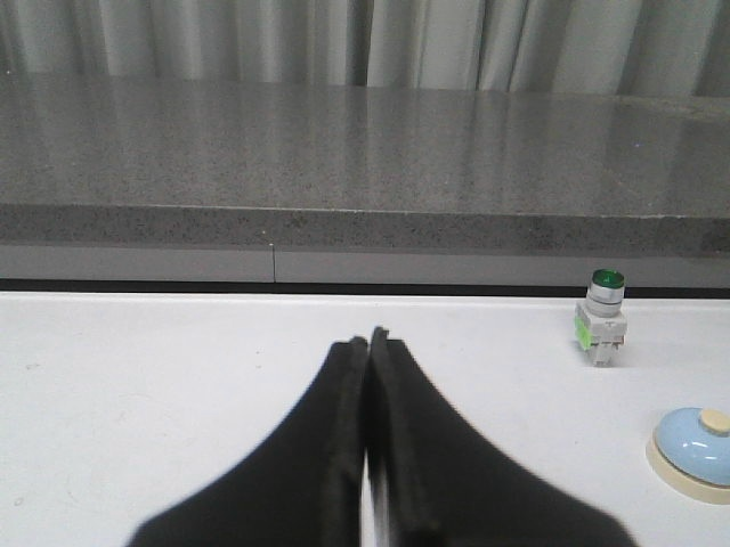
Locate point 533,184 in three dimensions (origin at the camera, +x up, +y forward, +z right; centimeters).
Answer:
(7.0, 61.0, 18.2)

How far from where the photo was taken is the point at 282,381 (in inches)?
17.80

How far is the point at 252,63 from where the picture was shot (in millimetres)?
1112

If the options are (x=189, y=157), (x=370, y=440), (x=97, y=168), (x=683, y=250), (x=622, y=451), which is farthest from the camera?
(x=189, y=157)

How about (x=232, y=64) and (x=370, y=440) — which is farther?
(x=232, y=64)

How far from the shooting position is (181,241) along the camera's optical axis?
536 millimetres

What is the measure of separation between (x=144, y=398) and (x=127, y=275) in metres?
0.177

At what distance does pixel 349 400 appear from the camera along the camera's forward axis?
0.094m

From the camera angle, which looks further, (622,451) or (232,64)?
(232,64)

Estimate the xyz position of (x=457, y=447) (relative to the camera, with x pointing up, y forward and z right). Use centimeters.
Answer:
(-2.7, 7.6, 1.2)

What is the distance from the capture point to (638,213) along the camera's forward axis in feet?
1.772

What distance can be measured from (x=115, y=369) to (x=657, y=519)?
404mm

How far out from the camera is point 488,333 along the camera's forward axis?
1.713 feet

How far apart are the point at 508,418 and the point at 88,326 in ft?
1.218

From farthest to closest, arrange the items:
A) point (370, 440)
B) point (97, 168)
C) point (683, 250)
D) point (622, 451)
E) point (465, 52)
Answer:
point (465, 52)
point (97, 168)
point (683, 250)
point (622, 451)
point (370, 440)

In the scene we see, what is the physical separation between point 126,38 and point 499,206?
0.868 metres

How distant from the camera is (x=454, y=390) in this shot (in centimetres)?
45.1

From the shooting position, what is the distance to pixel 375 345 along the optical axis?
117 millimetres

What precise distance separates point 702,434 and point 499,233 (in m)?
0.238

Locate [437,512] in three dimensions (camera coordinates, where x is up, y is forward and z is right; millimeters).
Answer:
(-28, 60, 8)

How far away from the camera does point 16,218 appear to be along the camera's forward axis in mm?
521

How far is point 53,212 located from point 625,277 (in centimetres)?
55.9

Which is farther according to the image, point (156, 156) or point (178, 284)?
point (156, 156)
